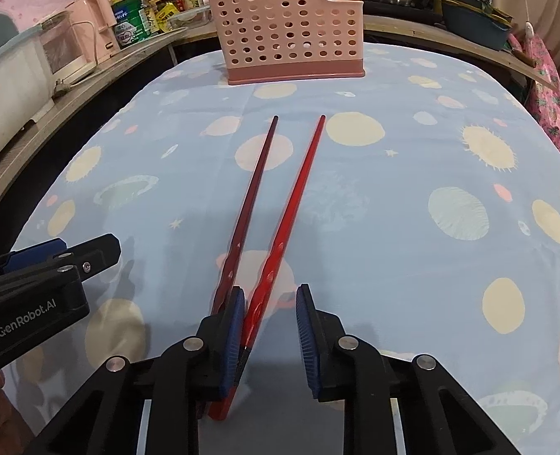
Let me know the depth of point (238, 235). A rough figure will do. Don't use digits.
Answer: Fifteen centimetres.
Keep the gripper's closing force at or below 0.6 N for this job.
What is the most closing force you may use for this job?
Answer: You may use a closing force of at most 0.6 N.
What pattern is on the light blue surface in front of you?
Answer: It has a pattern of scattered, roughly round spots, mostly cream-coloured.
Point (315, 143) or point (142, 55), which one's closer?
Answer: Point (315, 143).
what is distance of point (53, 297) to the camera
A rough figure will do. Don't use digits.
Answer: Six centimetres.
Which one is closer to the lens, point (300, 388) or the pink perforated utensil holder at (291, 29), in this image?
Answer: Point (300, 388).
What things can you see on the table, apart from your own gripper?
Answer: Two long thin sticks and a pink perforated container.
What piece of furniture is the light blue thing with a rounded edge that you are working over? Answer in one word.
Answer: Table
